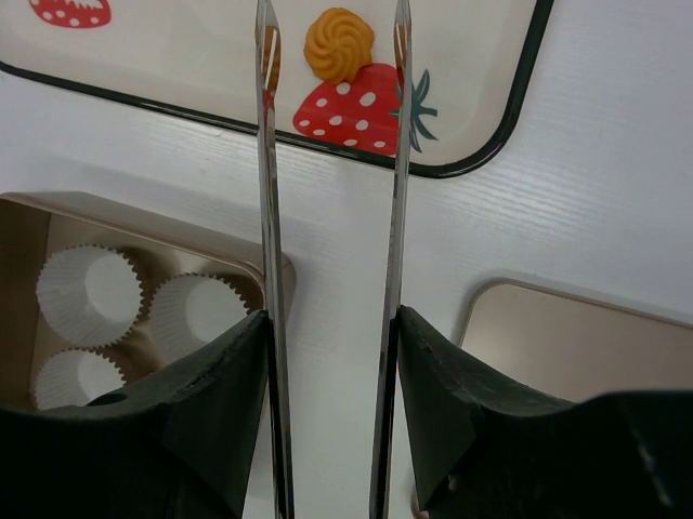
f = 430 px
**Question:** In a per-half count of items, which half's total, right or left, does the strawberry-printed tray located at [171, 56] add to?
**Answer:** Left.

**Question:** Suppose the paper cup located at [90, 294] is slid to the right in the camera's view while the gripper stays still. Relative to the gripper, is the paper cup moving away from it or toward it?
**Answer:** Toward it.

